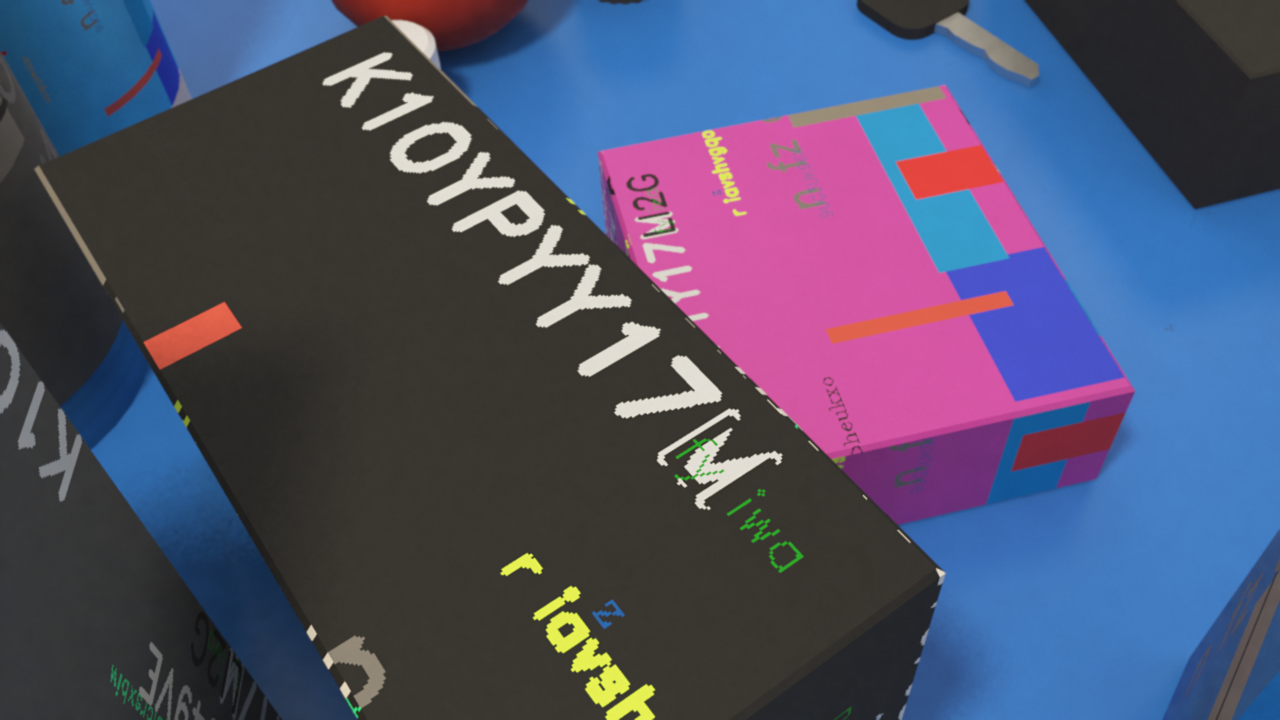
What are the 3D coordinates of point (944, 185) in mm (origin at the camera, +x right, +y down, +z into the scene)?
(60, -35, 241)

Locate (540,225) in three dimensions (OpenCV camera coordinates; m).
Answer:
(-0.014, -0.019, 0.171)

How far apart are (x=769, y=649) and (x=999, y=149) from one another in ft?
0.632

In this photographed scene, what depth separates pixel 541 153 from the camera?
296 millimetres

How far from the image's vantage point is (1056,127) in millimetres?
293

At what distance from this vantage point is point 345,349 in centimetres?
15.9

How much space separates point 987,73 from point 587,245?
0.177 meters

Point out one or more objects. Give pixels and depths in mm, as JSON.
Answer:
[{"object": "box", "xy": [879, 296], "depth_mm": 223}]

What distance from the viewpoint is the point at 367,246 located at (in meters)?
0.170

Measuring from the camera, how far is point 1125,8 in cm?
28.0

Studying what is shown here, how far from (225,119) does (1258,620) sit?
162mm

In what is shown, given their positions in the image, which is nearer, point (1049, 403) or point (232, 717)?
point (232, 717)

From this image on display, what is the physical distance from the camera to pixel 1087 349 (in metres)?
0.213

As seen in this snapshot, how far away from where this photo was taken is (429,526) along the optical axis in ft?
0.463

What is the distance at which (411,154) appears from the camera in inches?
7.17

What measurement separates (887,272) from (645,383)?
89 millimetres

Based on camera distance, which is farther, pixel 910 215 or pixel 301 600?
pixel 910 215

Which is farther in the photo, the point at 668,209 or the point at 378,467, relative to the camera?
the point at 668,209
